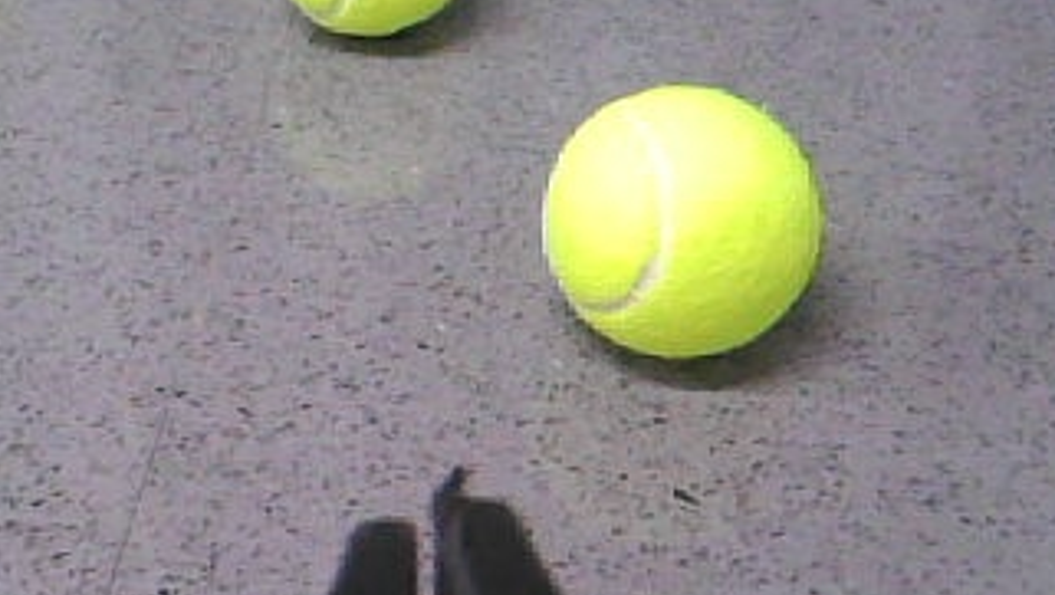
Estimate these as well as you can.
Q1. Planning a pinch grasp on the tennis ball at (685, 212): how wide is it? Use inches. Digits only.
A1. 2.6

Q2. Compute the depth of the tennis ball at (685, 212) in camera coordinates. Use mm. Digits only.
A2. 369

